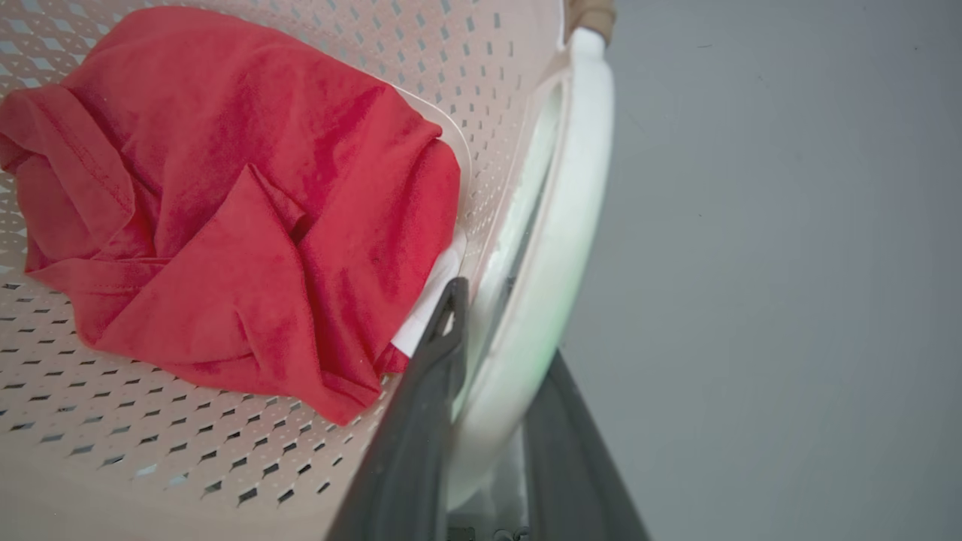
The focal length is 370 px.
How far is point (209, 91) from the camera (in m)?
0.192
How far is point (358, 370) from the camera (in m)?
0.181
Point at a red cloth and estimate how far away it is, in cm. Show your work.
Location: (235, 171)
Opposite edges: (158, 365), (274, 31)
Span in pixels = √((274 − 158)² + (365 − 31)²) = 354 px
Actual span ≈ 18.8 cm
Distance from the camera = focal length × actual span / span in pixels = 370 × 18.8 / 354 = 19.6 cm
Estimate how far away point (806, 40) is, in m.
0.435
